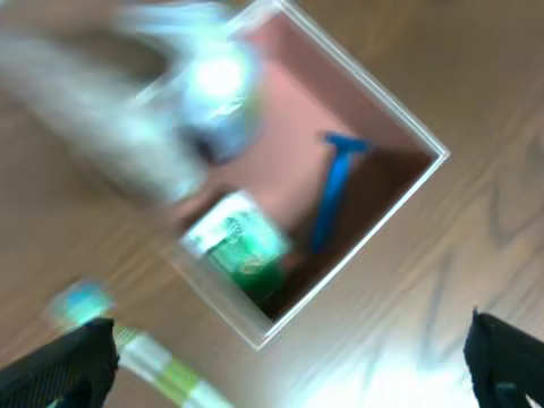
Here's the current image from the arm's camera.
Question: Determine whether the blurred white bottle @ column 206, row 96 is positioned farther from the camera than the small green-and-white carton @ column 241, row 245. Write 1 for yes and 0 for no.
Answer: 0

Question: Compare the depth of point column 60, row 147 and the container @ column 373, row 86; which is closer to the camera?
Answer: The container @ column 373, row 86

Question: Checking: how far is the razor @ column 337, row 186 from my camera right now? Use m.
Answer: 0.355m

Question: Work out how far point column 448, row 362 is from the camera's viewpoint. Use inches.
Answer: 13.0in

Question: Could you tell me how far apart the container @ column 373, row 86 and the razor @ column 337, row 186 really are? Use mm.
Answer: 105mm

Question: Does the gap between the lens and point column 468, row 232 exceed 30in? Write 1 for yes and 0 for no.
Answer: 0

